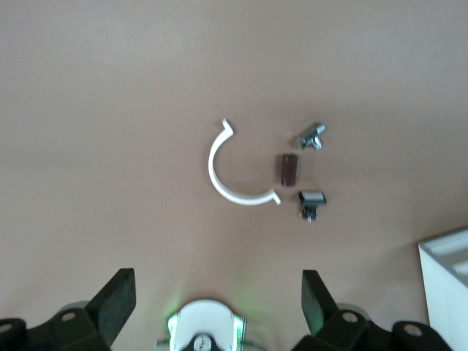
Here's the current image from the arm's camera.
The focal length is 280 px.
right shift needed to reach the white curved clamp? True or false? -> true
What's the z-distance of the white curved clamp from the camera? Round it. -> about 58 cm
